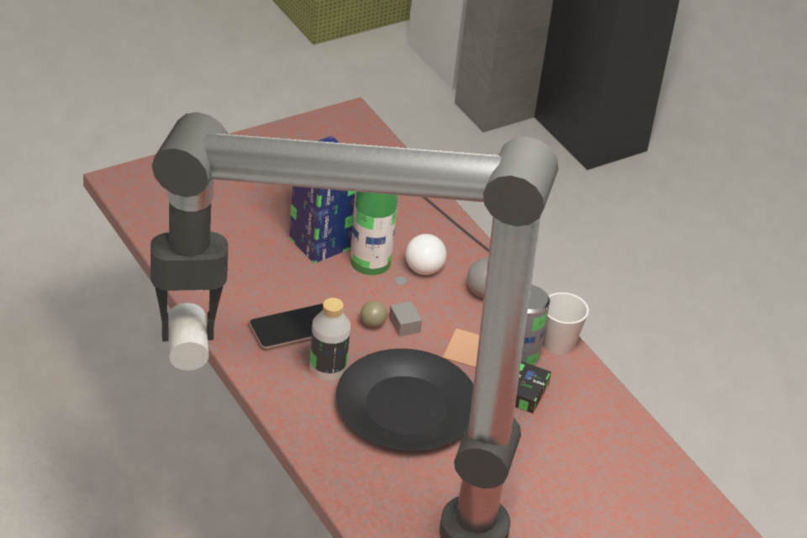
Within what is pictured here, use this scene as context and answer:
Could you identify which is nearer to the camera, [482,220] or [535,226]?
[535,226]

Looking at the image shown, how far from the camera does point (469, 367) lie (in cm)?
299.5

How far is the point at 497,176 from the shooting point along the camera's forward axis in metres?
2.276

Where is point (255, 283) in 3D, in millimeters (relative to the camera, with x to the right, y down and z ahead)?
(-239, 24, 3100)

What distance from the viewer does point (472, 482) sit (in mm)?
2613

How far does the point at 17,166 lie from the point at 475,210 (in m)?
1.077

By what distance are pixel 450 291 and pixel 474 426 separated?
0.583 meters

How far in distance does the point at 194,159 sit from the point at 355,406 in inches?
25.18

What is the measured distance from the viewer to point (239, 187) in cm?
328.1

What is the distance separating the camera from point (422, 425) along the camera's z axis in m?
2.886

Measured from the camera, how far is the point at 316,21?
16.135ft

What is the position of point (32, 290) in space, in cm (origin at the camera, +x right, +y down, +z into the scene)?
(-80.6, 4.7, 417.5)

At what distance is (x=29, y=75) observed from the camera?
476.4cm

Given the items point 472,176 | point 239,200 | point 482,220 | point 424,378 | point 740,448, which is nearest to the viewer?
point 472,176

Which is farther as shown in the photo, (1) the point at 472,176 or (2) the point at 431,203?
(2) the point at 431,203

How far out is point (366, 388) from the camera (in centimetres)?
293.3

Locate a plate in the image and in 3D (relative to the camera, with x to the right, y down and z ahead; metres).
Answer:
[405,398], at (0.003, 0.198, 2.926)

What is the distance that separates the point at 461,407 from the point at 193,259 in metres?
0.579
